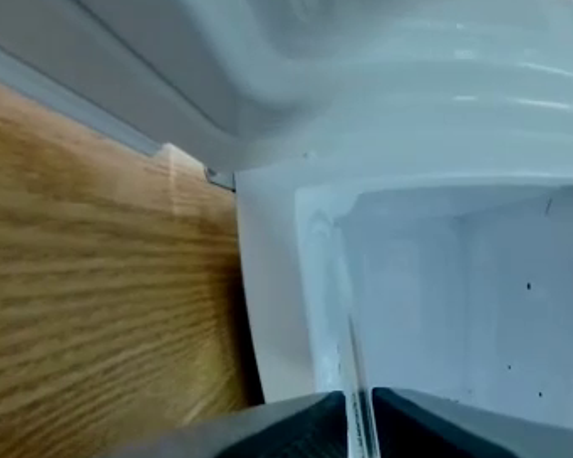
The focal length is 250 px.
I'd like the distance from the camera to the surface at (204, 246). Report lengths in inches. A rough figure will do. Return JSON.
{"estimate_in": 5}
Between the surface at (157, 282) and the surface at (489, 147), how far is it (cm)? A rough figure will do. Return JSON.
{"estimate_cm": 14}
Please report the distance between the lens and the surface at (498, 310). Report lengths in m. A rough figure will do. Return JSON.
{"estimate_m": 0.21}
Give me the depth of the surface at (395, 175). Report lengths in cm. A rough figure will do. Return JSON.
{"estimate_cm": 11}
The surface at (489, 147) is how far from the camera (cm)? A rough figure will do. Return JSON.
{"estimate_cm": 7}
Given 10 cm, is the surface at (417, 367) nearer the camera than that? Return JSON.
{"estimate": false}
